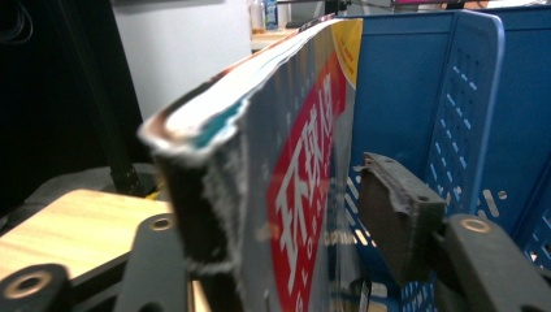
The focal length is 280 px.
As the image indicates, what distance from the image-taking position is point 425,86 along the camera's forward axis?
207 mm

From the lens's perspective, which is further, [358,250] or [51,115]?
[51,115]

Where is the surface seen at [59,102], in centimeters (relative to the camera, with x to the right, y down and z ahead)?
(-103.1, -25.8, 134.1)

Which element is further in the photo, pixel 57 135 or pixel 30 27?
pixel 57 135

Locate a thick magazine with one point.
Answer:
(299,195)

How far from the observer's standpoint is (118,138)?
4.752 feet

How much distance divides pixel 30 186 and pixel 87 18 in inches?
33.40

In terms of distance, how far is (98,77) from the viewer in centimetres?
130.0

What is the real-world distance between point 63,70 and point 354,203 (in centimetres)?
151.7

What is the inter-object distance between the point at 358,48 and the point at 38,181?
5.650 feet

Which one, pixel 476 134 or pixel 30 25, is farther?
pixel 30 25

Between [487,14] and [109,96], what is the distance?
1.54 metres

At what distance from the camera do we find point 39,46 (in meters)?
1.21

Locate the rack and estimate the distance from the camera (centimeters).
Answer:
(468, 98), 14.9 centimeters

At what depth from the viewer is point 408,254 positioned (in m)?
0.08

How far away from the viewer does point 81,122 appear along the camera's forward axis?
1400mm

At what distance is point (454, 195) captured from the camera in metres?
0.15

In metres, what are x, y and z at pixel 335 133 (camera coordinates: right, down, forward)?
(0.038, -0.014, 0.175)

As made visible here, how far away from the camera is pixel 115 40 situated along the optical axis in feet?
4.03
